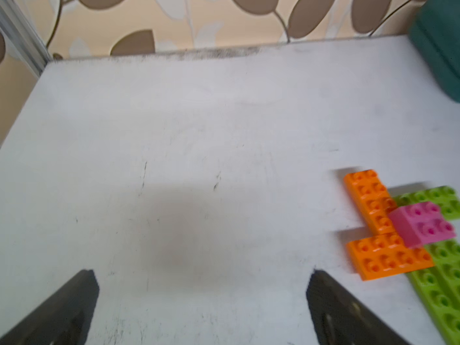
Centering the tool tip on the orange block at x=380, y=255 calls for a sideways translation of 16 centimetres right.
The separation between the fingertips and the green brick at x=443, y=195 measures 28 centimetres.
Moving straight along its axis, the tool tip reaches the level of the orange block at x=380, y=255 after 8 centimetres.
